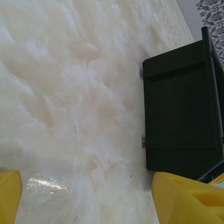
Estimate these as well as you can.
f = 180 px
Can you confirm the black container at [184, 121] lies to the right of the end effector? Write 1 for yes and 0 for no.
1
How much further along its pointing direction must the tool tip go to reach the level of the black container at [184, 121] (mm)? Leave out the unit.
103
